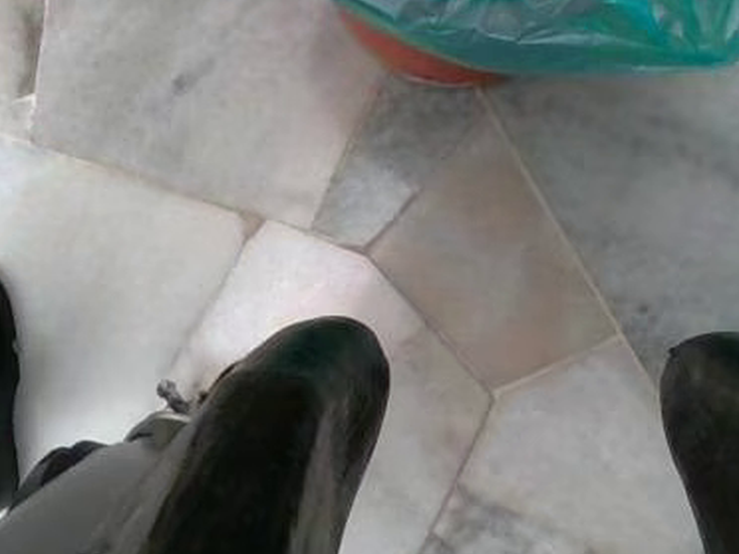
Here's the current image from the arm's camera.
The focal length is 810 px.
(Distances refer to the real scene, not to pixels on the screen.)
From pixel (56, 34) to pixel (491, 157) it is 351 mm.
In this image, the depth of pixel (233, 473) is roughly 63 mm.
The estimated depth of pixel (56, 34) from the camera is 649 mm.
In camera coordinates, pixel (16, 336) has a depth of 651 mm.
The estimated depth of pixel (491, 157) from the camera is 635 mm.
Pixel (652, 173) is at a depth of 628 mm.
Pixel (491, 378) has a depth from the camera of 636 mm.
